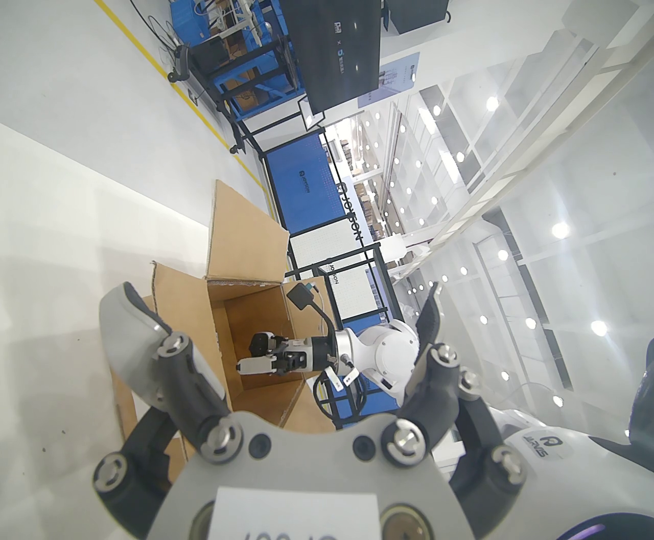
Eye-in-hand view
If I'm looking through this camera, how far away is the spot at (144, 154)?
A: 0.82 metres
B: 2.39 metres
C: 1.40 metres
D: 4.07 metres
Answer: C: 1.40 metres
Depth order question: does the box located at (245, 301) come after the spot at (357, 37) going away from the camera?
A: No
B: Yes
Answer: A: No
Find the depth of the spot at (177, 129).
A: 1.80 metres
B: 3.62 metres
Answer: A: 1.80 metres
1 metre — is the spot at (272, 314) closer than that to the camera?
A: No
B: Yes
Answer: B: Yes
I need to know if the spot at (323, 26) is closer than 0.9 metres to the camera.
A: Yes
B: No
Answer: B: No
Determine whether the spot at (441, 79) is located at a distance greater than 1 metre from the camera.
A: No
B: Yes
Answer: B: Yes
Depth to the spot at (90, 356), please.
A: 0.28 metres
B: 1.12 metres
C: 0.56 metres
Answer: A: 0.28 metres
